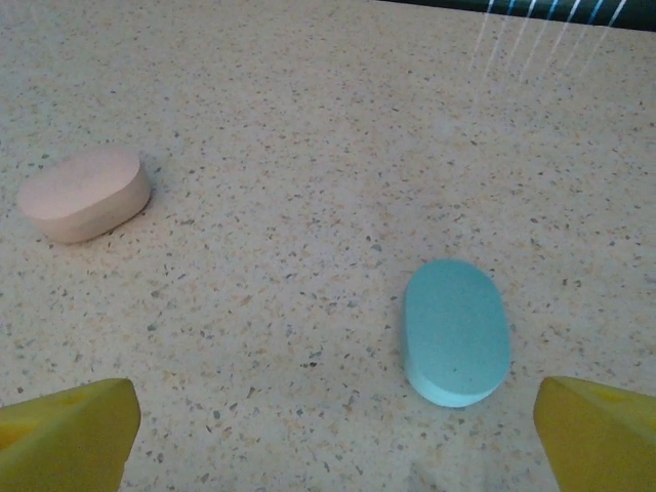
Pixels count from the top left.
(1) Planning a pinch grasp: is the teal charging case at <456, 330> narrower than the 0.08 metres finger gap? Answer yes or no.
Solution: Yes.
(2) Find the distance between the teal charging case at <456, 330> and the camera. In meters, please.
Solution: 0.155 metres.
(3) What's the overall length of the teal charging case at <456, 330>, in meters?
Solution: 0.060 metres.
